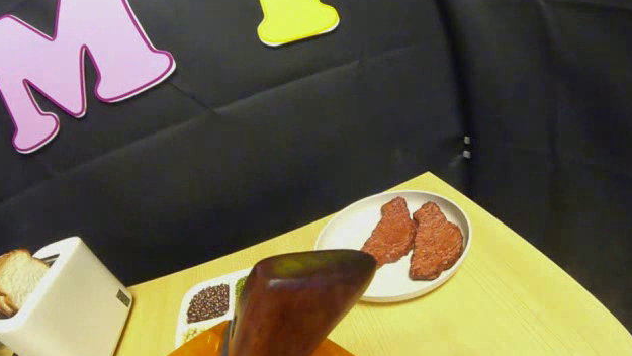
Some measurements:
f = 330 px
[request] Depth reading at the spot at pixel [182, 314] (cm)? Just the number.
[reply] 37.6
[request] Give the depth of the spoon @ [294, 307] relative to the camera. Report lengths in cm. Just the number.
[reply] 6.5
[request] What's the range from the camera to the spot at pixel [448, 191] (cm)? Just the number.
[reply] 46.7
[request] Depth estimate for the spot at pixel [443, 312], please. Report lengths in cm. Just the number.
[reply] 29.2
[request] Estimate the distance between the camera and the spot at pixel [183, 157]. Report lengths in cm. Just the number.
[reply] 52.4
